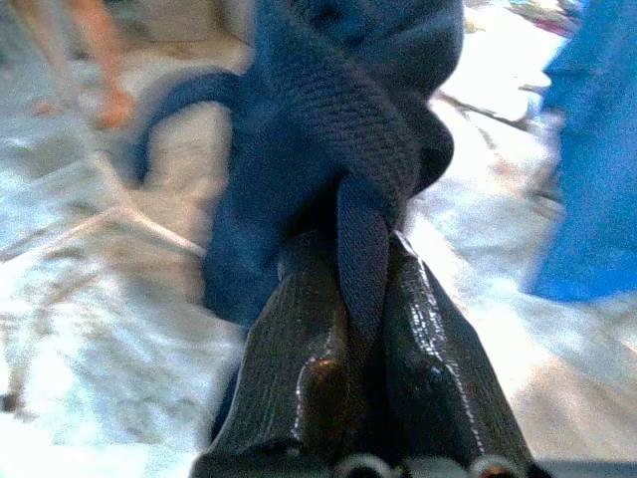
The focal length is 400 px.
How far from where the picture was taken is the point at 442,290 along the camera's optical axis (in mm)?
69

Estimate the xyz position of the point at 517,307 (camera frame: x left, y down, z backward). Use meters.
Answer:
(-0.458, 0.167, -0.936)

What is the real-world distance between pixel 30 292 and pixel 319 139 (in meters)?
1.086

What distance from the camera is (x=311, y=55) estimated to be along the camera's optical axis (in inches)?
2.56

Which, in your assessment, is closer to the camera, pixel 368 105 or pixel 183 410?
pixel 368 105

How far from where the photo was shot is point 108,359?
824mm

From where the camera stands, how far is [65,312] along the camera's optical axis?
889 millimetres

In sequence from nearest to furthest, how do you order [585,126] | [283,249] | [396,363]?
[396,363] → [283,249] → [585,126]

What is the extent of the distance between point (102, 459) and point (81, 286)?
0.392 m

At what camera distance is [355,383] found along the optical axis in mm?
65

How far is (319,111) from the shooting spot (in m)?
0.066

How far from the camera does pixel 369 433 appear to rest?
65 mm

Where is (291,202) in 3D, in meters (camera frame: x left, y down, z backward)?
(0.006, -0.007, -0.084)

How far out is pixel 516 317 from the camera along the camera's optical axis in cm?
92.1

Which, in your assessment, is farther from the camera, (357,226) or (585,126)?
(585,126)

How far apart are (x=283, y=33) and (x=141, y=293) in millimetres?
957

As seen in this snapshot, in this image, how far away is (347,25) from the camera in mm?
74

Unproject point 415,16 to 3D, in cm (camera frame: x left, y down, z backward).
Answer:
(-1.9, -4.3, -7.9)

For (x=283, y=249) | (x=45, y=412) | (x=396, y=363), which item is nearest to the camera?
(x=396, y=363)

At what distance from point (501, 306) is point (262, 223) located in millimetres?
963

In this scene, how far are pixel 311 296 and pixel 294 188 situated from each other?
0.085ft
